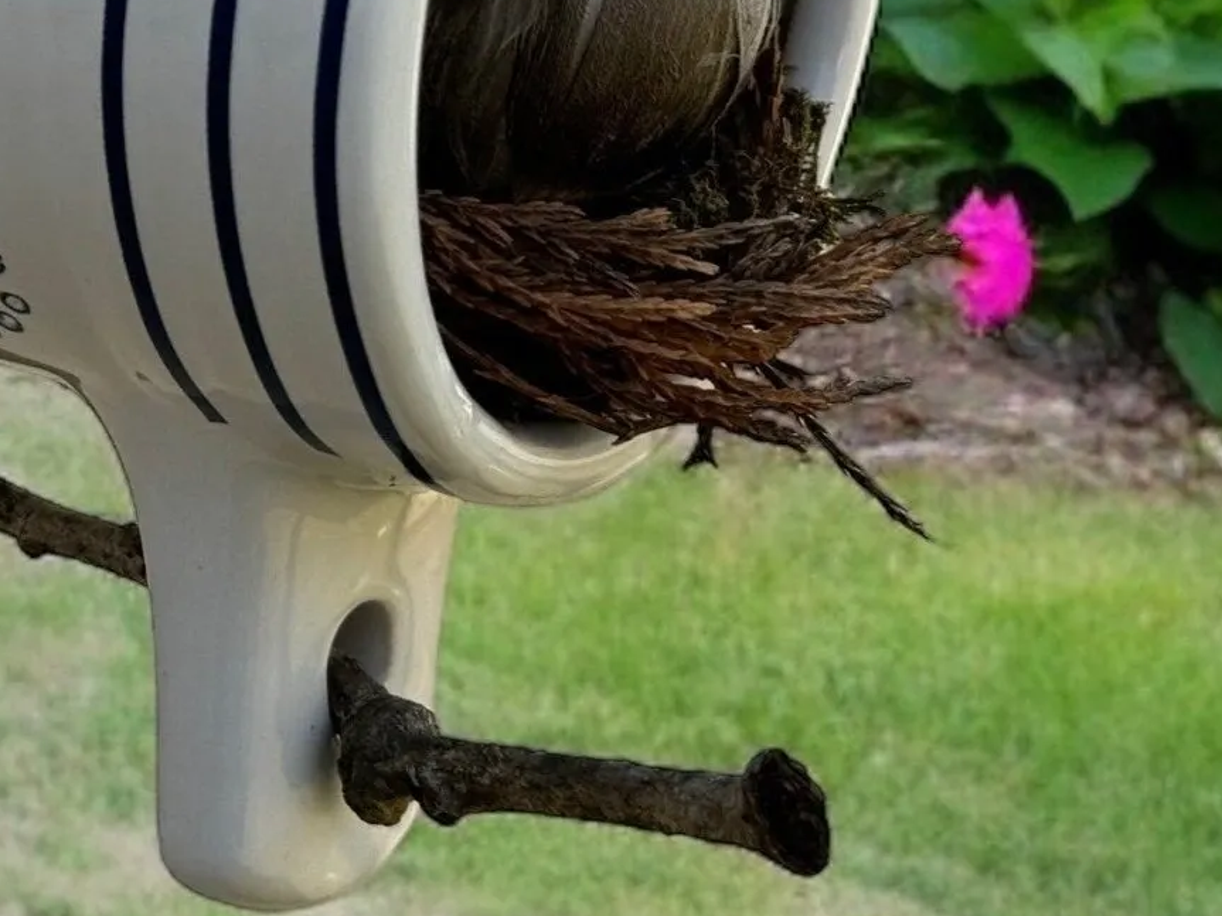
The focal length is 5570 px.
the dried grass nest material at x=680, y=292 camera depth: 0.437 m.
